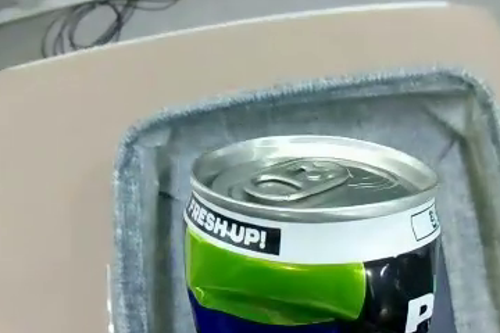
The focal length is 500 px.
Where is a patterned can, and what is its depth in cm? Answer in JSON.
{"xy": [314, 231], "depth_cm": 9.1}
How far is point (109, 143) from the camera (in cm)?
37.2
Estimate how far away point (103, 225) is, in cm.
35.7
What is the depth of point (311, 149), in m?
0.113
